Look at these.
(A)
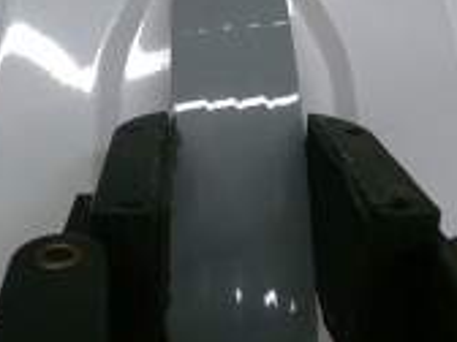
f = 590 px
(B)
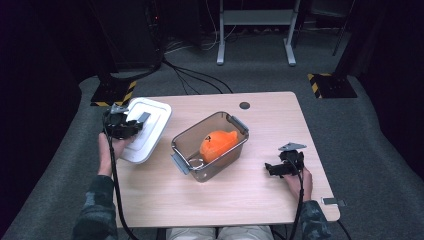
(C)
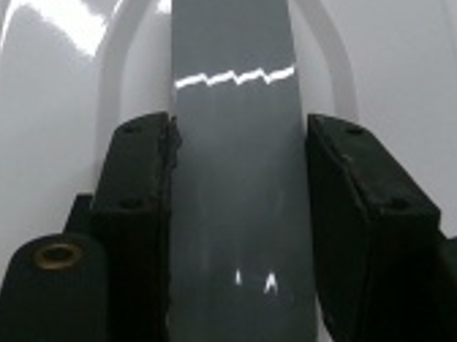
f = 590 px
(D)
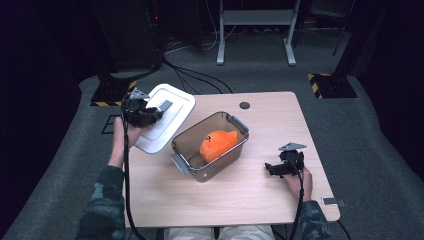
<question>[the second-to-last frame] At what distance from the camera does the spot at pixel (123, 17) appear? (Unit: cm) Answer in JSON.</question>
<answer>{"answer_cm": 12.3}</answer>
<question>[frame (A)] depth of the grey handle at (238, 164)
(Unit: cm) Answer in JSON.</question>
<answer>{"answer_cm": 9.6}</answer>
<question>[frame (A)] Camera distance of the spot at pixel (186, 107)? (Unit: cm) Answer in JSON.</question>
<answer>{"answer_cm": 9.9}</answer>
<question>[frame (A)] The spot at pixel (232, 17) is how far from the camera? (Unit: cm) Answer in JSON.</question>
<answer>{"answer_cm": 10.9}</answer>
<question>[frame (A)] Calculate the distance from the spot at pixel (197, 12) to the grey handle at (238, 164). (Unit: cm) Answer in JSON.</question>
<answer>{"answer_cm": 3.1}</answer>
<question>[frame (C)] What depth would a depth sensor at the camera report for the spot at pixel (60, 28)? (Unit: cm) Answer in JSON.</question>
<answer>{"answer_cm": 12.0}</answer>
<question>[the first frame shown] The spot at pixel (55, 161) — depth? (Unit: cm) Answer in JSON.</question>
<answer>{"answer_cm": 10.3}</answer>
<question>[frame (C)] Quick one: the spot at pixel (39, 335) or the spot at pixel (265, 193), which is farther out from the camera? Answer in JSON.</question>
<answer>{"answer": "spot at pixel (265, 193)"}</answer>
